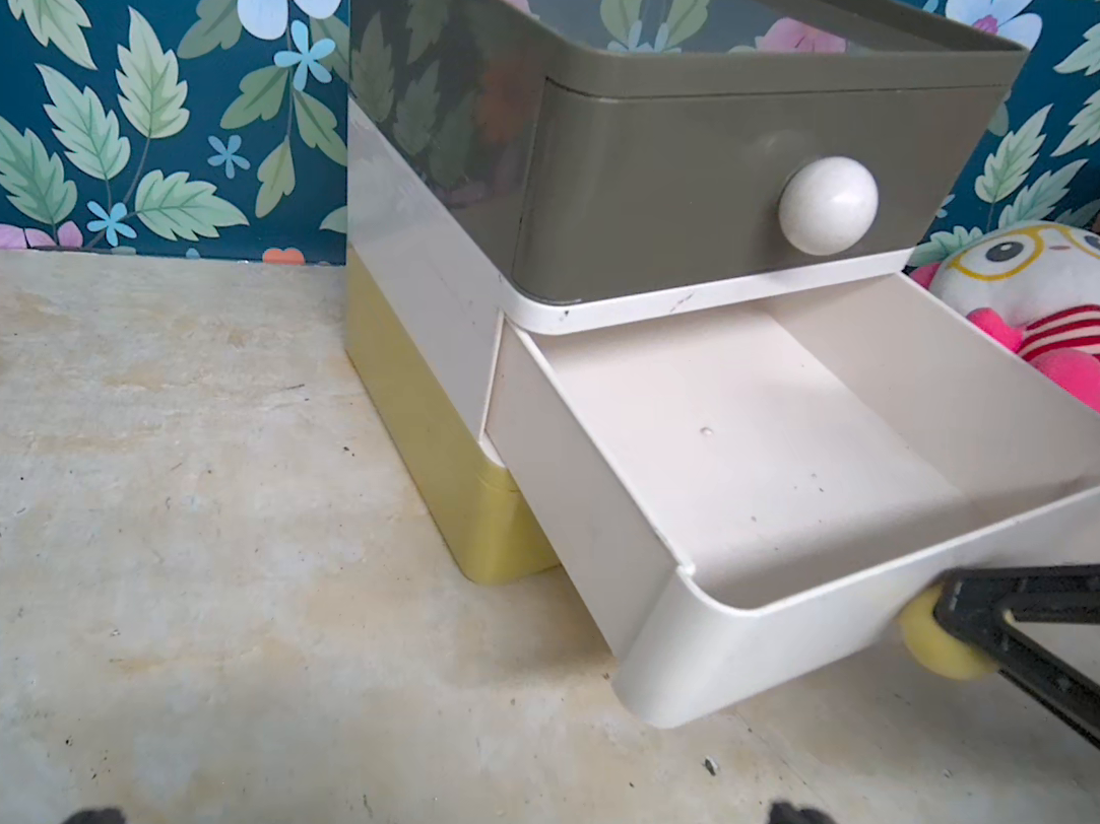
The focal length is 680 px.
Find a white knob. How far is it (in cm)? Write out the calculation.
Location: (832, 189)
Edge pixels: (796, 173), (860, 238)
Size in pixels = sqrt((860 - 796)^2 + (238 - 173)^2) = 91 px
Real size: about 2.9 cm
Depth = focal length * real size / size in pixels = 680 * 2.9 / 91 = 21.7 cm
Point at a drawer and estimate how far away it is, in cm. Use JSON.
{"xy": [765, 460], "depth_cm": 28.5}
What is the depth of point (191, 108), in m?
0.468
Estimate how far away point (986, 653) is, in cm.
19.5
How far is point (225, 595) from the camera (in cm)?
30.6
